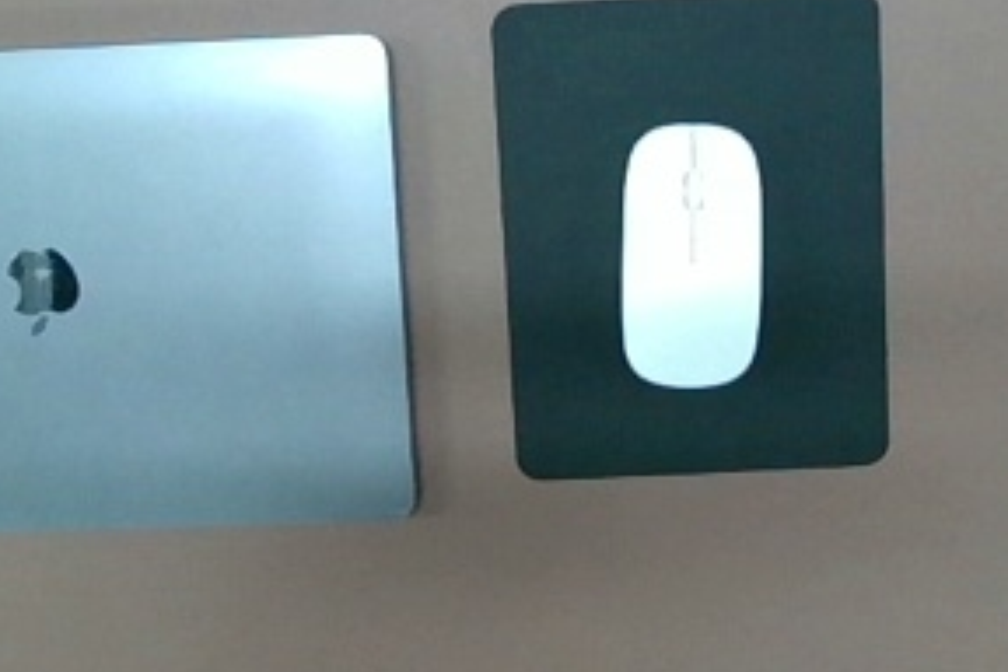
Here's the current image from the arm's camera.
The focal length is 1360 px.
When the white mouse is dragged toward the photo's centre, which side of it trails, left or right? Right
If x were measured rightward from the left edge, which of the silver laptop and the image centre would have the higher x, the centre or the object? The centre
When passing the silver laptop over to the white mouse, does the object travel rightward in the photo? Yes
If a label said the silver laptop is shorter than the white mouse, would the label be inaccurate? Yes
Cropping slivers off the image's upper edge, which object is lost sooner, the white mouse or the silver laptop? The white mouse
